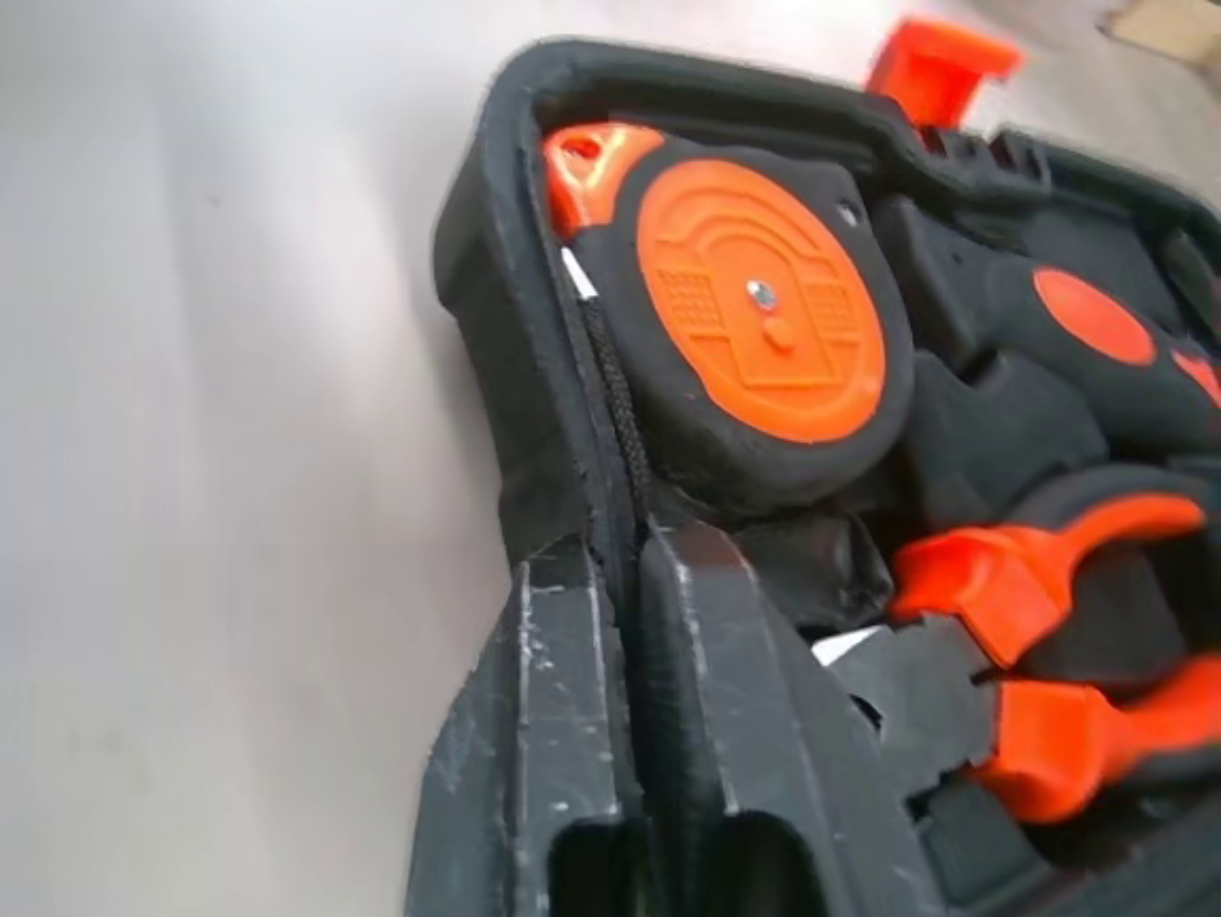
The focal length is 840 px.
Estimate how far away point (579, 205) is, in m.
0.10
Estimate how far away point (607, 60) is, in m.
0.12
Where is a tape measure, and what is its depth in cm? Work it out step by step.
Location: (737, 267)
Endpoints: (677, 139), (825, 495)
Apparent span = √((825 - 677)² + (495 - 139)²) = 386 px
Physical span ≈ 5.0 cm
Distance from the camera = focal length × physical span / apparent span = 840 × 5.0 / 386 = 10.9 cm
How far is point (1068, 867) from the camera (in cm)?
9.7
